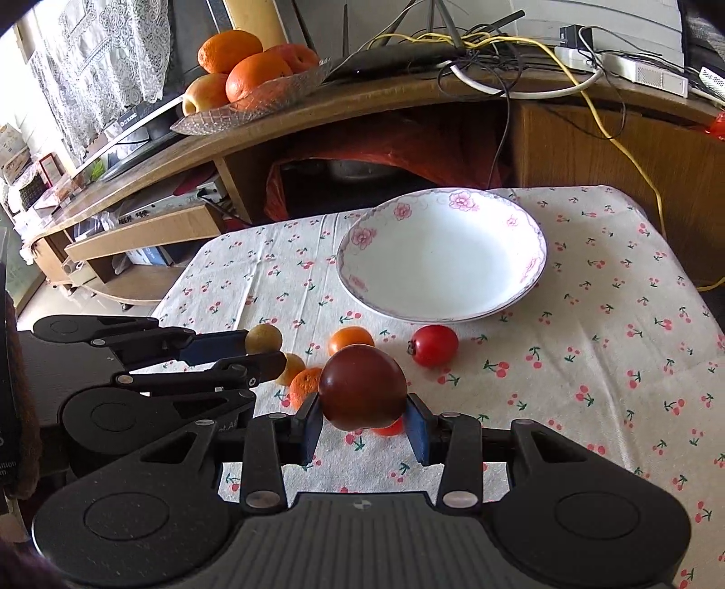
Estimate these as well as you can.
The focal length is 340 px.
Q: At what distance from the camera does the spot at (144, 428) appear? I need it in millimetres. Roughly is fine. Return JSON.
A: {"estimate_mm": 91}
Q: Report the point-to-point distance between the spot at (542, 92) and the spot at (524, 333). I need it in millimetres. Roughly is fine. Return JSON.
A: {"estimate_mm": 247}
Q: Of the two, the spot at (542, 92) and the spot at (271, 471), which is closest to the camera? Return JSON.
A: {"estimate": "spot at (271, 471)"}
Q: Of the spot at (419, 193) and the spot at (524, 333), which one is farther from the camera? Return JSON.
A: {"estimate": "spot at (419, 193)"}
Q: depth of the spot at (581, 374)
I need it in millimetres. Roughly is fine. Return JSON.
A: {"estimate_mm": 198}
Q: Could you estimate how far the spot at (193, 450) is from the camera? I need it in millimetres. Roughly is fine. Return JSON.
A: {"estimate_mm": 68}
